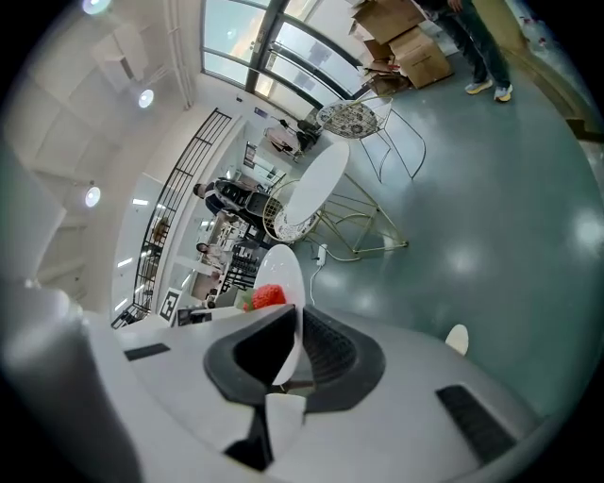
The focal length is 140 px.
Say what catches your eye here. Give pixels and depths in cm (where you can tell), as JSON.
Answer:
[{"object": "table", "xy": [316, 181], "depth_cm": 67.2}, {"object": "plate", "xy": [282, 274]}]

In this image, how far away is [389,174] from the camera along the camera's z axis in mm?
1116

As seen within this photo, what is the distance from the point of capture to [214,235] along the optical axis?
4475 millimetres

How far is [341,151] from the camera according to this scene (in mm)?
574

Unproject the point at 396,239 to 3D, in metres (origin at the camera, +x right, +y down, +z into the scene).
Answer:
(0.642, 0.005, 0.858)

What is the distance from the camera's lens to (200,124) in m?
3.477

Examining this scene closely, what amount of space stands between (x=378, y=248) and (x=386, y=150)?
43.17 inches

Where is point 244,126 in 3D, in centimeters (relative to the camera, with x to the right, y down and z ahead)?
(-199.2, -393.4, 407.7)

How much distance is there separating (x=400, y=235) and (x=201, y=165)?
5274mm

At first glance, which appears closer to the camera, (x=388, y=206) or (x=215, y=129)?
(x=388, y=206)

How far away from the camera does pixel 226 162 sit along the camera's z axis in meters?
4.324

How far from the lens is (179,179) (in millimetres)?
3574

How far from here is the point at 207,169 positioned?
378.1cm

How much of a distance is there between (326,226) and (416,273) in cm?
108.5

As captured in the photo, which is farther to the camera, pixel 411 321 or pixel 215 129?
pixel 215 129

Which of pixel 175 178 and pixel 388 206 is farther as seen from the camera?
pixel 175 178

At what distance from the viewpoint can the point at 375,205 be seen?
3.687ft

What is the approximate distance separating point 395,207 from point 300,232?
2.453ft
